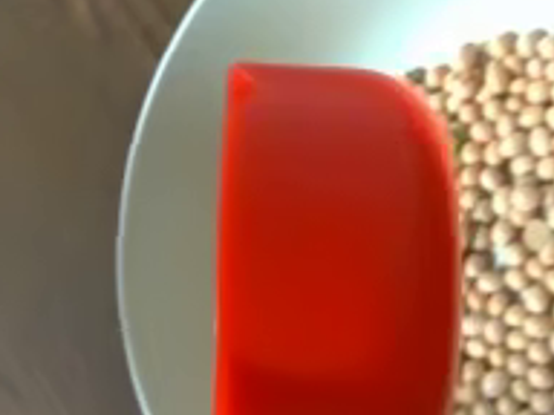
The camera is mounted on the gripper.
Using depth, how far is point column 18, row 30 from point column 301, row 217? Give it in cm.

46.1 centimeters

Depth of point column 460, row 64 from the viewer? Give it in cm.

27.0 centimeters

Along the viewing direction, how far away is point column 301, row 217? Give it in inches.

3.8 inches

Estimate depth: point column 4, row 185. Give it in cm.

51.4 centimeters

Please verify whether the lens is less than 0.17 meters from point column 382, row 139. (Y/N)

Y

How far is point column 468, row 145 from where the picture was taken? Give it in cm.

26.5 centimeters

